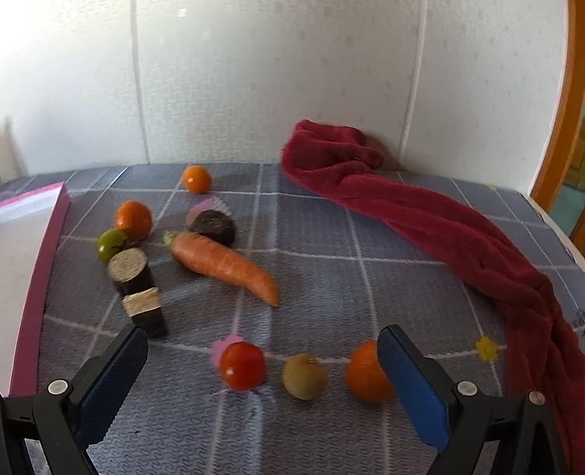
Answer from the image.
Measure how far pixel (139, 322) and pixel (421, 453) are from each other. Measure in mm. Roughly is fine. Return JSON.
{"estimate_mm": 202}

What's the distance between pixel (338, 329) and pixel (276, 121)? Measure in mm. Roughly is fine. Return JSON.
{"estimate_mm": 298}

Give the 3D distance separating pixel (429, 425) and pixel (272, 234). Measure in mm. Roughly is fine. Return JSON.
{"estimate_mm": 234}

depth of pixel (338, 329)
Measure in mm. Roughly is fine. Return JSON.
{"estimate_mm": 204}

Taking pixel (429, 425) as the closer one, how much farther is pixel (276, 121)? Measure in mm. Roughly is fine. Return JSON.
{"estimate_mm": 320}

Depth to pixel (421, 453), please. Measure in mm. Roughly is fine. Return JSON.
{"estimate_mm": 130}

depth check: pixel (182, 418) vs pixel (272, 234), which is farther
Return JSON.
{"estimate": "pixel (272, 234)"}

